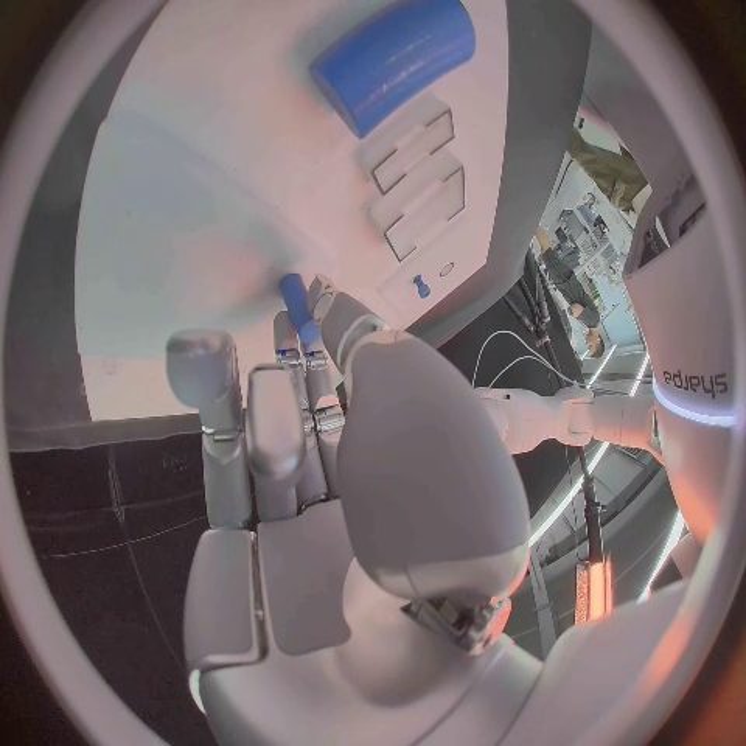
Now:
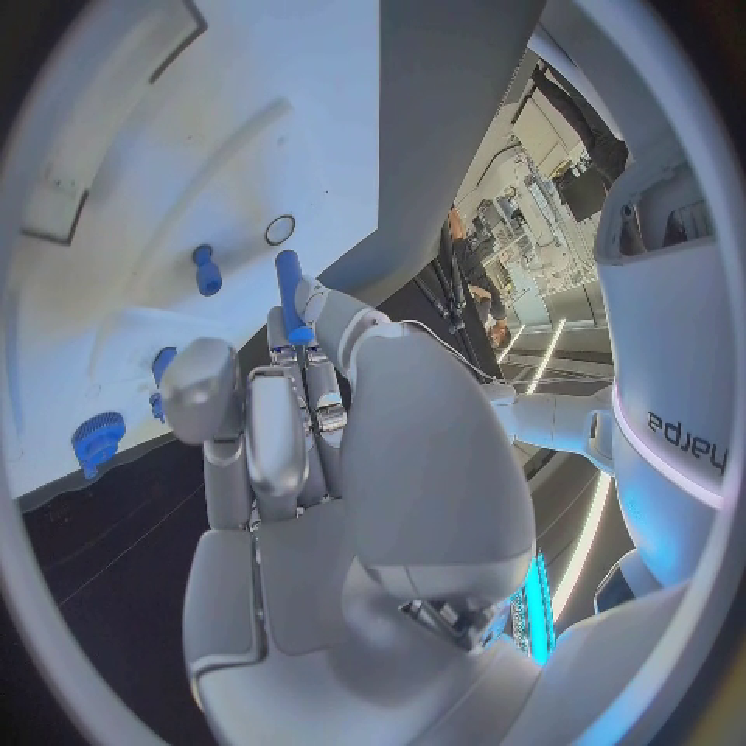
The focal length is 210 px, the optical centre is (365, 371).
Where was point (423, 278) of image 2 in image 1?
[511, 297]
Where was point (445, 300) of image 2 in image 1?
[531, 316]
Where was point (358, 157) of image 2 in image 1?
[481, 230]
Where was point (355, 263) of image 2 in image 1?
[468, 286]
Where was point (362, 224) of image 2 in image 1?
[477, 262]
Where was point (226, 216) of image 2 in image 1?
[428, 261]
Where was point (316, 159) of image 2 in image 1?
[465, 235]
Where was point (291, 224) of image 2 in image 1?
[448, 265]
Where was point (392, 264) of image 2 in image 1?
[489, 286]
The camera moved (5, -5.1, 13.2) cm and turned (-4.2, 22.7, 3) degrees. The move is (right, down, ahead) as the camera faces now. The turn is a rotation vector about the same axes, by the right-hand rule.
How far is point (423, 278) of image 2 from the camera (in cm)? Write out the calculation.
Same point in image 1: (511, 297)
Lens distortion: too large to triangulate
Depth ≈ 64.6 cm
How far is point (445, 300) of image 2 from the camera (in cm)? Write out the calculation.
Same point in image 1: (531, 316)
Lens distortion: too large to triangulate
Depth ≈ 66.0 cm
